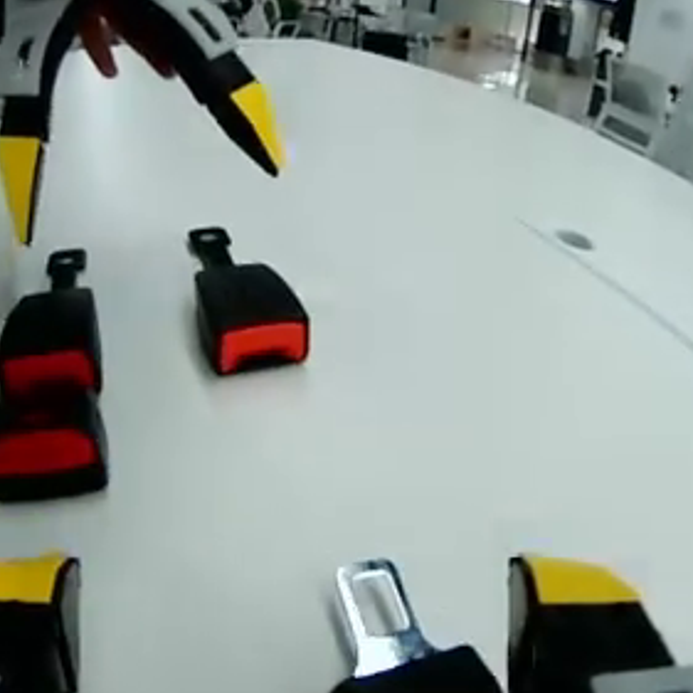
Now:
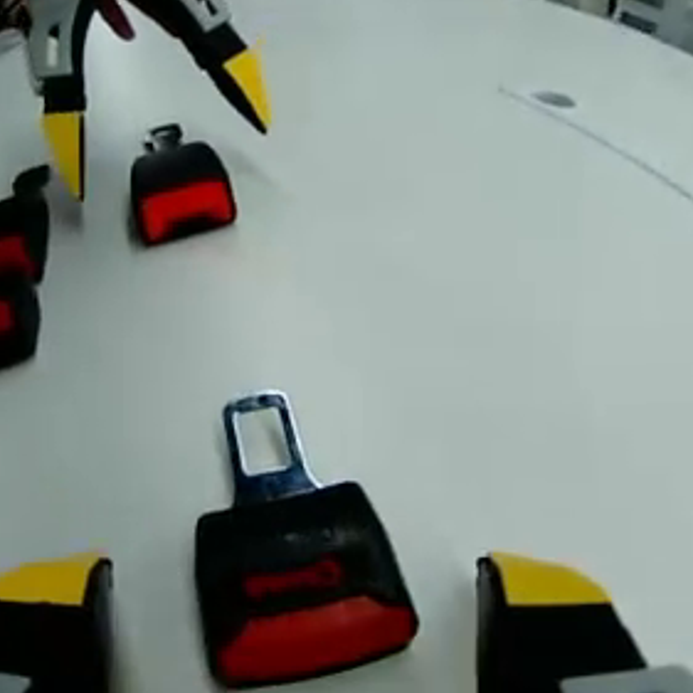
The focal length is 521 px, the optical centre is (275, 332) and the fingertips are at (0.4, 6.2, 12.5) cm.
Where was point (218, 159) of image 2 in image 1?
[292, 293]
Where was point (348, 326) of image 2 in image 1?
[426, 485]
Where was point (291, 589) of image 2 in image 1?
out of view
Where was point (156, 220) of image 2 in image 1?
[231, 352]
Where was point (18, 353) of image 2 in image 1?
[90, 484]
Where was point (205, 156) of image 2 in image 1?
[278, 288]
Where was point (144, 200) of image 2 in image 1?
[223, 332]
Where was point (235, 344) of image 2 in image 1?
[323, 499]
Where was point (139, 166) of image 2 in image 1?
[204, 283]
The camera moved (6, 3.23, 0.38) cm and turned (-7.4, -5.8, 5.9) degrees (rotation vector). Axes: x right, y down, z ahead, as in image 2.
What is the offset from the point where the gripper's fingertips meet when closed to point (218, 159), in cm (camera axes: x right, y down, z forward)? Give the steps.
Match in image 1: (292, 293)
Lens distortion: small
With the camera's turn undone = (292, 293) rotated by (7.4, 5.8, -5.9) degrees = (338, 219)
Disparity in x = 338 - 218 = 120 px
Pixels from centre = 338 - 275 = 63 px
Depth = (focal length * move right - pixels from centre * move ahead) / disparity = (521 * 6 - 63 * 0.38) / 120 = (3126 - 23.94) / 120 = 3102.06 / 120 = 25.9 cm
Right of the camera: about -3.0 cm
Down from the camera: about -9.0 cm
From the fingertips = (right, down, depth) - fingertips = (-3.0, -9.0, 25.9) - (0.4, 6.2, 12.5) = (-3.4, -15.2, 13.4) cm
Between the fingers? no
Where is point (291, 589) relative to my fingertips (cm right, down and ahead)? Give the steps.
Match in image 1: out of view, so can't triangulate
Depth: about 10.2 cm
Right of the camera: about 0.3 cm
Down from the camera: about 5.5 cm
From the fingertips = (right, down, depth) - fingertips = (0.3, 5.5, 10.2) - (0.4, 6.2, 12.5) = (-0.1, -0.7, -2.3) cm
Between the fingers? yes
